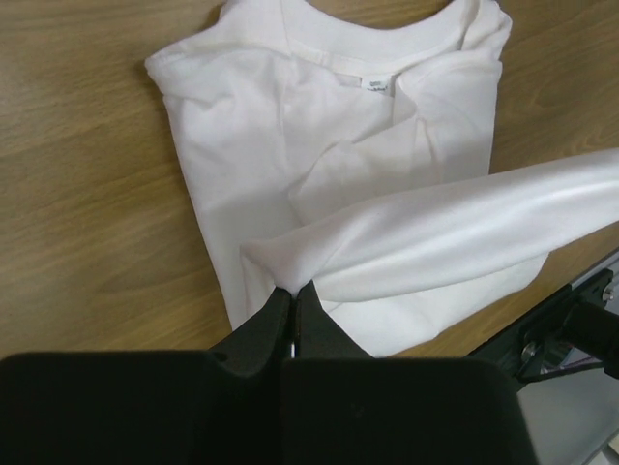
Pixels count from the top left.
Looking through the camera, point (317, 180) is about 0.244 m away.
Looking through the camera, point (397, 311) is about 0.289 m away.
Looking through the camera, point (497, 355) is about 0.461 m away.
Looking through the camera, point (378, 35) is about 0.229 m away.
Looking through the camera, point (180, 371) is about 0.032 m away.
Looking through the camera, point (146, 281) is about 0.217 m away.
